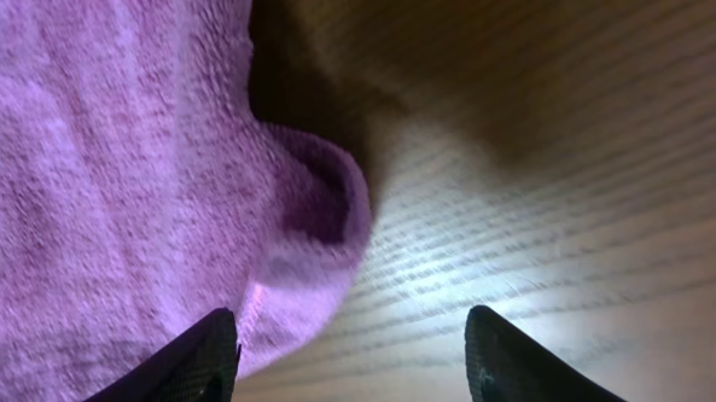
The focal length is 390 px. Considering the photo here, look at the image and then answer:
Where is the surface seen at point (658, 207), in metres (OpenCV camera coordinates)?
(0.084, 0.002, 0.111)

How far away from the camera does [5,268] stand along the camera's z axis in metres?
0.145

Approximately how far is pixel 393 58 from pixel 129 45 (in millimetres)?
77

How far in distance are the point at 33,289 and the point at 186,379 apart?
12.1 cm

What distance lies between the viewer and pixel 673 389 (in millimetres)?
129

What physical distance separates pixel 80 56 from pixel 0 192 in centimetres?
6.4

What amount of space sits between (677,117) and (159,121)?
0.470ft

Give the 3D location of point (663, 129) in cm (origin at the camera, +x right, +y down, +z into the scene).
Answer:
(8.0, -1.9, 10.4)

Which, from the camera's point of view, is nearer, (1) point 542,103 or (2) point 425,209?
(1) point 542,103

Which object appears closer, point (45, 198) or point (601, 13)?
point (601, 13)

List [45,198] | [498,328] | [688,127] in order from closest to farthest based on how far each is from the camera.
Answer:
[498,328] < [688,127] < [45,198]

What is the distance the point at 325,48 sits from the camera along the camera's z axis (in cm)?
11.8

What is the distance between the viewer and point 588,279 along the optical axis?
12.3 cm

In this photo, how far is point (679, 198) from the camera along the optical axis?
109 mm

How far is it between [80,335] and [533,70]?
18.6cm

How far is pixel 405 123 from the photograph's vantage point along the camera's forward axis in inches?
4.74

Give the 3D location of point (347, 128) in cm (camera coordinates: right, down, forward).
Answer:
(-0.4, -2.3, 12.6)

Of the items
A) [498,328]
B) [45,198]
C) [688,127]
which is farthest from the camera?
[45,198]

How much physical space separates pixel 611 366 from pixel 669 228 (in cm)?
5.1

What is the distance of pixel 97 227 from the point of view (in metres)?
0.136

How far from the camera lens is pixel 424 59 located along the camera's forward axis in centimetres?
11.2

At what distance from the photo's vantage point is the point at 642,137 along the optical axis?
0.106 metres

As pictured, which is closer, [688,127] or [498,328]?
[498,328]
